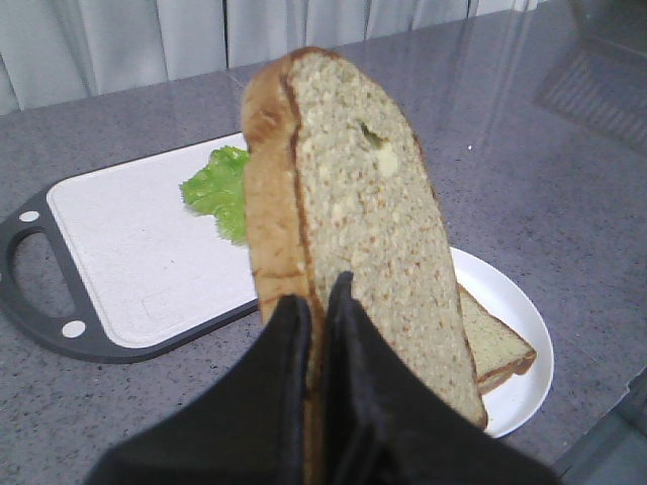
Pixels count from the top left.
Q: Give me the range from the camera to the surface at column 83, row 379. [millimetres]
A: About 333 millimetres.
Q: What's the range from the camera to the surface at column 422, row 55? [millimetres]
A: About 835 millimetres.
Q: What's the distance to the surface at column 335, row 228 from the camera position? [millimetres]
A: About 133 millimetres.
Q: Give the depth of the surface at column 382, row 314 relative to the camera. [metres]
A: About 0.144 metres.
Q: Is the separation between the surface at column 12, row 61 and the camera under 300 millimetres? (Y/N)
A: N.
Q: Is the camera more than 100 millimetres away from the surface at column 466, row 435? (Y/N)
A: N.
